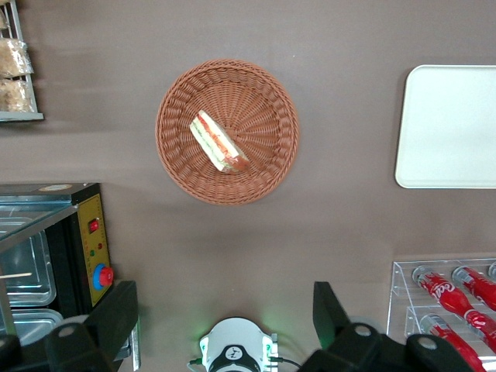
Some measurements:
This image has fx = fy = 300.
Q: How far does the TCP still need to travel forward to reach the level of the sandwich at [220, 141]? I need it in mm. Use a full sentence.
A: The axial distance from the jaws to the sandwich at [220, 141] is 422 mm.
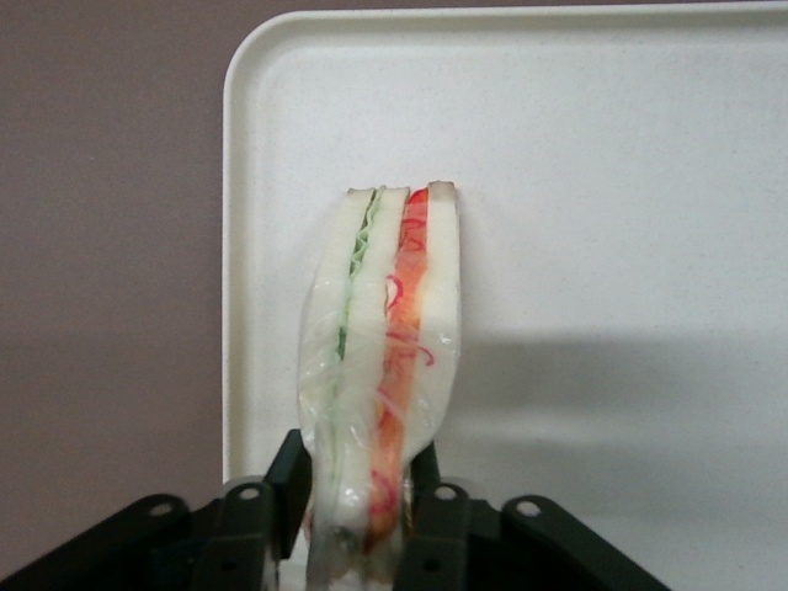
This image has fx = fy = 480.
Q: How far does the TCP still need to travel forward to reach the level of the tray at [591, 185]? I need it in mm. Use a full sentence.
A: The axial distance from the jaws to the tray at [591, 185] is 52 mm.
